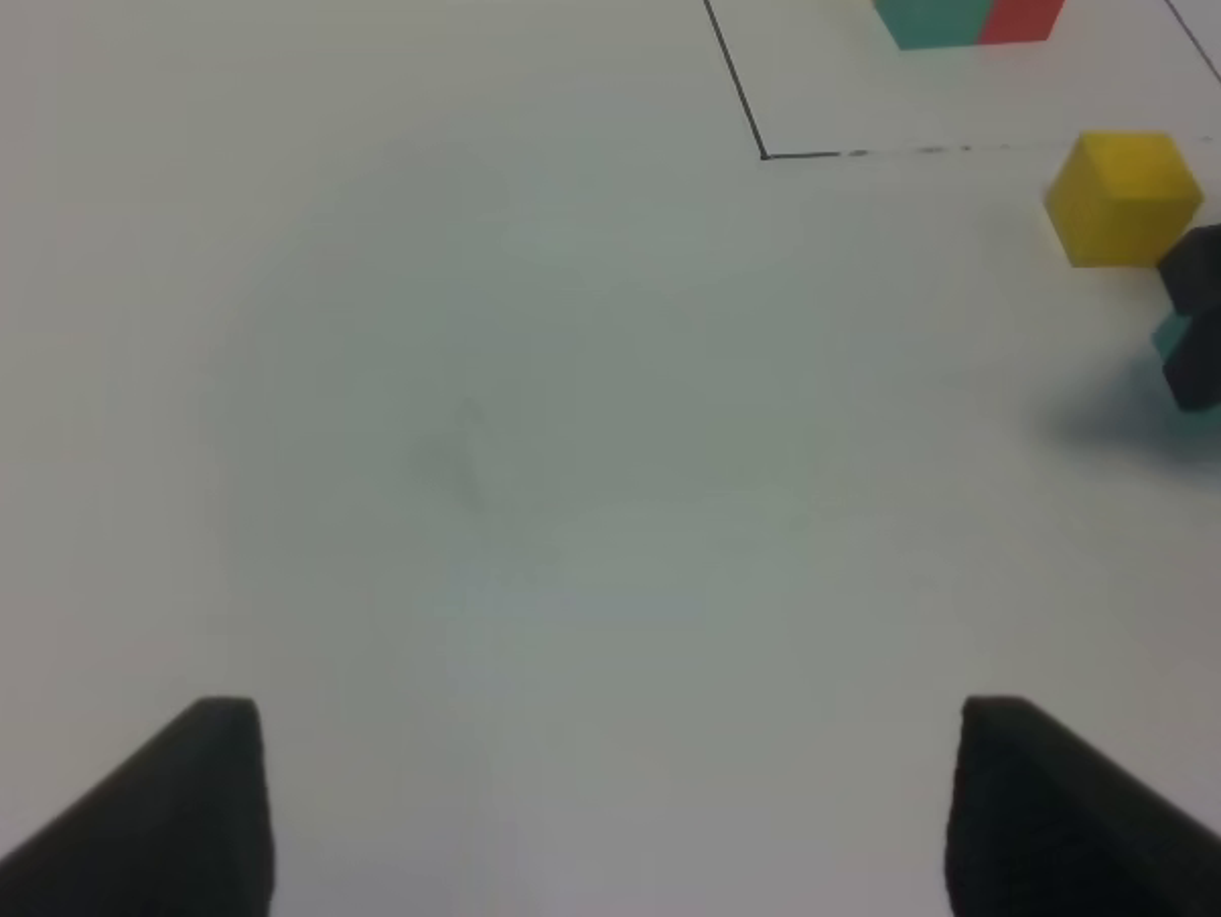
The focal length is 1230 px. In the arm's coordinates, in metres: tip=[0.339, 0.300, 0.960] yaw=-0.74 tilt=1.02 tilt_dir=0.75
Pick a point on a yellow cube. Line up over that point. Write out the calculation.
Yellow cube: pixel (1124, 197)
Where the gripper would land: below the image
Error right in the image ≈ 0.230 m
Error up in the image ≈ 0.301 m
Image right, in the arm's axes = (cos(yaw), sin(yaw)) = (cos(-0.74), sin(-0.74)) = (0.738, -0.674)
Image up, in the arm's axes = (-sin(yaw), cos(yaw)) = (0.674, 0.738)
Move = error right · image right + error up · image up = 0.230 · (0.738, -0.674) + 0.301 · (0.674, 0.738) = (0.373, 0.067) m
Goal = tip + move = (0.339, 0.300) + (0.373, 0.067) = (0.712, 0.367) m
Length of the move = √(0.373² + 0.067²) = 0.379 m
Lined up already (within 0.02 m)? 0.379 ≥ 0.02, so no
